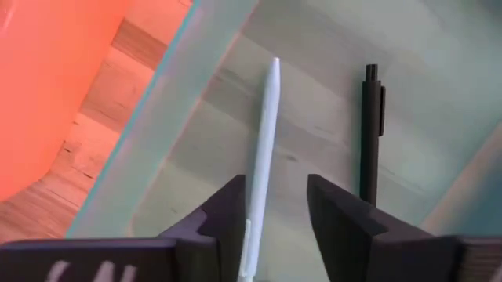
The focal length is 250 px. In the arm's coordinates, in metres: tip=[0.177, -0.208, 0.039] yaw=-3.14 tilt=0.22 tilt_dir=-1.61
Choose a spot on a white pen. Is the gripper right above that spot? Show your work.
White pen: pixel (266, 124)
Going straight down, the gripper lands at: (272, 161)
Error right in the image ≈ -0.005 m
Error up in the image ≈ 0.023 m
Image right, in the arm's axes = (cos(yaw), sin(yaw)) = (cos(-3.14), sin(-3.14)) = (-1.000, -0.002)
Image up, in the arm's axes = (-sin(yaw), cos(yaw)) = (0.002, -1.000)
Move = error right * image right + error up * image up = -0.005 * (-1.000, -0.002) + 0.023 * (0.002, -1.000) = (0.005, -0.023) m
New position = tip + move = (0.177, -0.208) + (0.005, -0.023) = (0.182, -0.231) m
Length of the move = sqrt(0.005^2 + (-0.023)^2) = 0.024 m
Lined up (within 0.02 m)? 0.024 >= 0.02, so no
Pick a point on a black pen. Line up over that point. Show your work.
Black pen: pixel (371, 134)
Going straight down, the gripper lands at: (272, 161)
Error right in the image ≈ 0.058 m
Error up in the image ≈ 0.017 m
Image right, in the arm's axes = (cos(yaw), sin(yaw)) = (cos(-3.14), sin(-3.14)) = (-1.000, -0.002)
Image up, in the arm's axes = (-sin(yaw), cos(yaw)) = (0.002, -1.000)
Move = error right * image right + error up * image up = 0.058 * (-1.000, -0.002) + 0.017 * (0.002, -1.000) = (-0.058, -0.017) m
New position = tip + move = (0.177, -0.208) + (-0.058, -0.017) = (0.119, -0.225) m
Length of the move = sqrt((-0.058)^2 + (-0.017)^2) = 0.060 m
Lined up before moving (within 0.02 m)? 0.060 >= 0.02, so no
